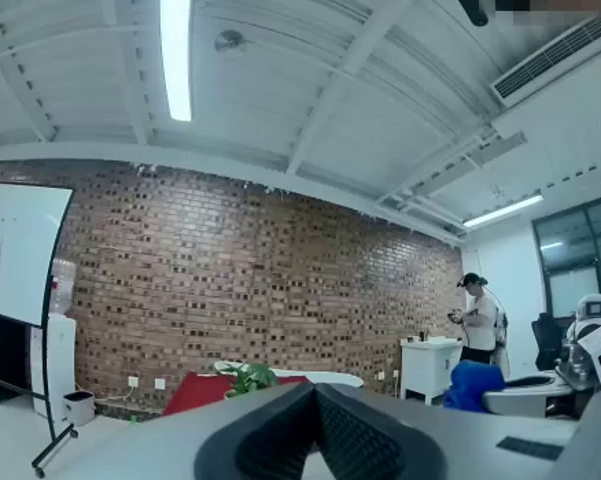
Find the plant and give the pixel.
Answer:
(242,376)

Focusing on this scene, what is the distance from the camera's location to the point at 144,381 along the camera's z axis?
1472 mm

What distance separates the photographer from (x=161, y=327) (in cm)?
172.1

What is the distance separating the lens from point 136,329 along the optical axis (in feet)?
5.35

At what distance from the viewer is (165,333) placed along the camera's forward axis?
1.71 meters

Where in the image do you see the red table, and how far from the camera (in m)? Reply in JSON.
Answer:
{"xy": [198, 391], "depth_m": 0.698}

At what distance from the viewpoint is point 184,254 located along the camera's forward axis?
2.05 meters

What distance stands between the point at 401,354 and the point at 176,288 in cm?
303.5

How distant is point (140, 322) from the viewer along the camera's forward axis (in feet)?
5.47

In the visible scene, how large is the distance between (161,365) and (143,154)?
242.8 centimetres

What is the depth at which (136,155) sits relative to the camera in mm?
2242

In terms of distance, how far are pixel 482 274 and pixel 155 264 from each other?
5329 millimetres

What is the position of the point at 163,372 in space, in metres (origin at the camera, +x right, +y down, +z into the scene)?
(-1.350, 1.204, 1.571)

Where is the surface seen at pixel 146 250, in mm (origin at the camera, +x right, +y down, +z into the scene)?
(-1593, 51, 1932)

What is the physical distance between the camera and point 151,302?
1776mm

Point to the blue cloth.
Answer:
(476, 384)

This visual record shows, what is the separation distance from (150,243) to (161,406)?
164.8cm
